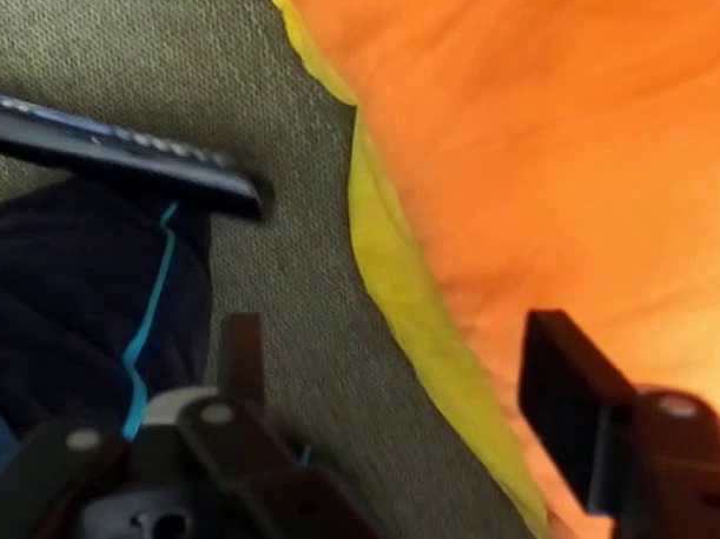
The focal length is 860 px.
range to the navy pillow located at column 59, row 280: 34 cm
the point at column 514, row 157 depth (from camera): 27 cm
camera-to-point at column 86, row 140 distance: 42 cm
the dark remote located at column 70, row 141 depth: 42 cm
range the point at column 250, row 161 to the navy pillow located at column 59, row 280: 14 cm
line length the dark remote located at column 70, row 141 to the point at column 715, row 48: 30 cm
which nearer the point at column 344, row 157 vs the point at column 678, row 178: the point at column 678, row 178
